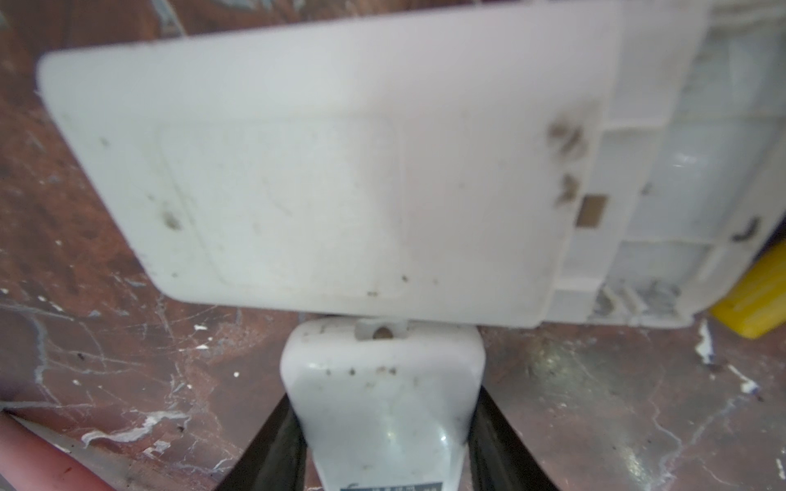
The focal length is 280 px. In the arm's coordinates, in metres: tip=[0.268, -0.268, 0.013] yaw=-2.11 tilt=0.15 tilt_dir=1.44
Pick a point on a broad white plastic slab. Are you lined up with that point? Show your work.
Broad white plastic slab: at (383, 397)
Going straight down, the gripper lands at: (389, 404)
Offset right in the image ≈ 0.000 m
Offset up in the image ≈ 0.020 m
Image right, in the arm's axes = (cos(yaw), sin(yaw)) = (cos(-2.11), sin(-2.11)) = (-0.513, -0.858)
Image up, in the arm's axes = (-sin(yaw), cos(yaw)) = (0.858, -0.513)
Move = offset right × image right + offset up × image up = 0.000 × (-0.513, -0.858) + 0.020 × (0.858, -0.513) = (0.017, -0.010) m
Goal = tip + move = (0.268, -0.268) + (0.017, -0.010) = (0.285, -0.278) m
Distance to move = √(0.017² + (-0.010)²) = 0.01972 m
Lined up (within 0.02 m)? 0.01972 < 0.02, so yes
